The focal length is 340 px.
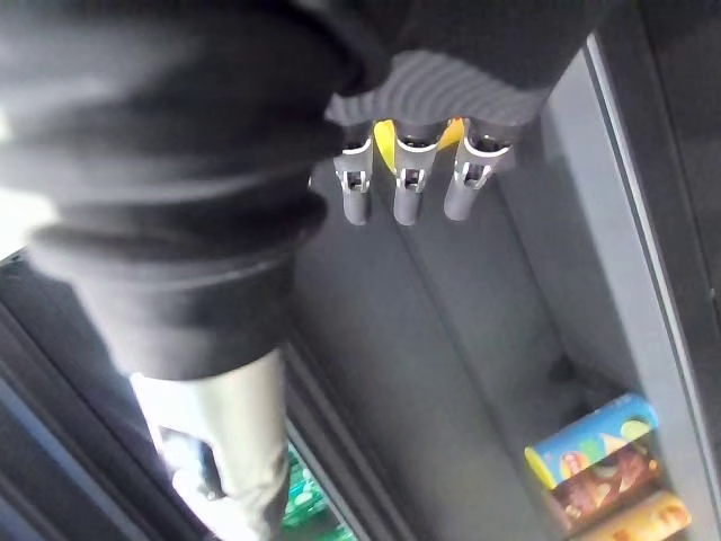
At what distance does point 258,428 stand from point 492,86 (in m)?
0.091

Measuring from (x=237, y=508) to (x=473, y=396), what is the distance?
23.85 inches

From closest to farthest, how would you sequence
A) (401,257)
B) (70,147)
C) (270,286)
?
(70,147)
(270,286)
(401,257)

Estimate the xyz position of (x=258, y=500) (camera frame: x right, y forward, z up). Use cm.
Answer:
(-2.1, 7.8, -5.0)

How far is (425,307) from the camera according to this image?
57.1 centimetres

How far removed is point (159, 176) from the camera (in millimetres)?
46

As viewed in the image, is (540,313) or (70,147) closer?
(70,147)

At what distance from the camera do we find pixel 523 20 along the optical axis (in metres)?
0.063

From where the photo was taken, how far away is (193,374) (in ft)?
0.216

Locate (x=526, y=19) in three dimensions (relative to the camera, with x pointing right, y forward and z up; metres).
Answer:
(0.033, 0.063, 0.049)

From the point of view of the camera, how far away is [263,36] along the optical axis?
0.140 ft

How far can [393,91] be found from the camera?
3.05 inches

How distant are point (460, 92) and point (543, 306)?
60.3 centimetres

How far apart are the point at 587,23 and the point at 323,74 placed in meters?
0.058

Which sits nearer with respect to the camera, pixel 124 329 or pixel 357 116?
pixel 124 329

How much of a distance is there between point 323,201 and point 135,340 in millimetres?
44

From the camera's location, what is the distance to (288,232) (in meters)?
0.060

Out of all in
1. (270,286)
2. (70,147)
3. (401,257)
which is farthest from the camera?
(401,257)

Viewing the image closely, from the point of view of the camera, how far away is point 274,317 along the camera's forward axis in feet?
0.229

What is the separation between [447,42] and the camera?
0.212 feet

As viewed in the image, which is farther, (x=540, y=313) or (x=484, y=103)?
(x=540, y=313)

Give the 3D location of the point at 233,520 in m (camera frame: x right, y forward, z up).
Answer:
(-0.027, 0.078, -0.054)

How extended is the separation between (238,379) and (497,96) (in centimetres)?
8.5
